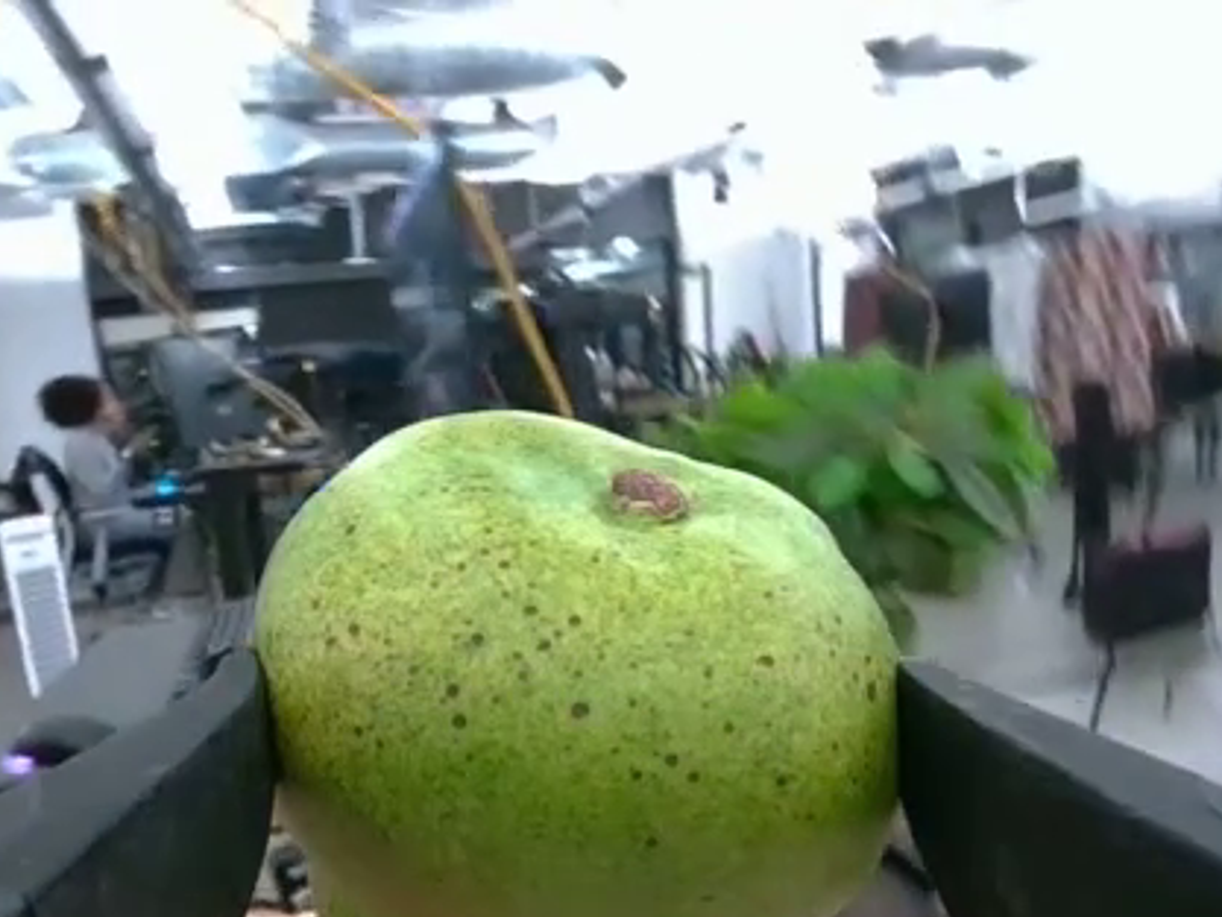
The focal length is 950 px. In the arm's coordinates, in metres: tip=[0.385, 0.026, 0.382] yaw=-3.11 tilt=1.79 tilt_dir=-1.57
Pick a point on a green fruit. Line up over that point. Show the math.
Green fruit: at (581, 654)
Spot straight below the gripper: (597, 695)
Gap right in the picture ≈ -0.003 m
Gap up in the picture ≈ -0.019 m (measured in the arm's xy plane; from this camera angle, the point appears above the landing spot)
Picture right, in the arm's axes = (cos(yaw), sin(yaw)) = (cos(-3.11), sin(-3.11)) = (-1.000, -0.032)
Picture up, in the arm's axes = (-sin(yaw), cos(yaw)) = (0.032, -1.000)
Move = gap right · picture right + gap up · picture up = -0.003 · (-1.000, -0.032) + (-0.019) · (0.032, -1.000) = (0.002, 0.019) m
Goal = tip + move = (0.385, 0.026) + (0.002, 0.019) = (0.387, 0.045) m
Distance to move = √(0.002² + 0.019²) = 0.019 m
Lined up already (within 0.02 m)? 0.019 < 0.02, so yes
